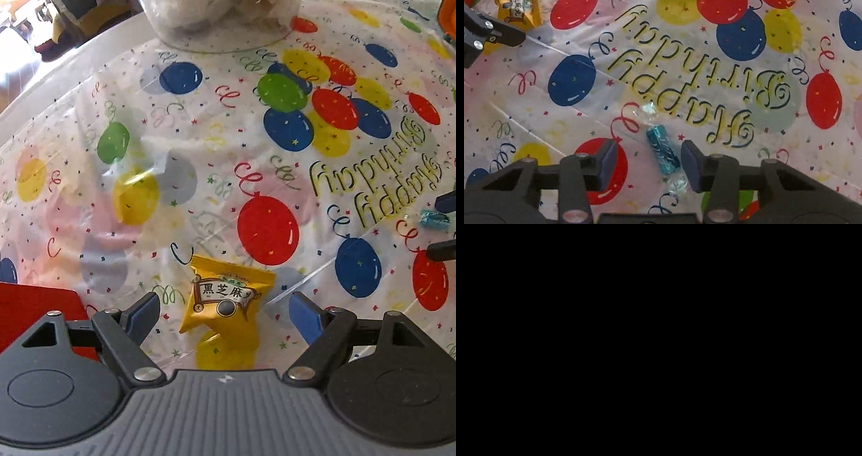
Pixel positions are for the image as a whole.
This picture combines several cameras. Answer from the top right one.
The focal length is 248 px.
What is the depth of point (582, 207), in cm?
6.0
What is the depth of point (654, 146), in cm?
16.8
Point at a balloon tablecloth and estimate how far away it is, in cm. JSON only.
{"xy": [720, 67], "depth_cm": 18.4}
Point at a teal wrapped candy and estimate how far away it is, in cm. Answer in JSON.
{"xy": [662, 151], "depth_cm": 16.6}
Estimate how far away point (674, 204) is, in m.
0.16
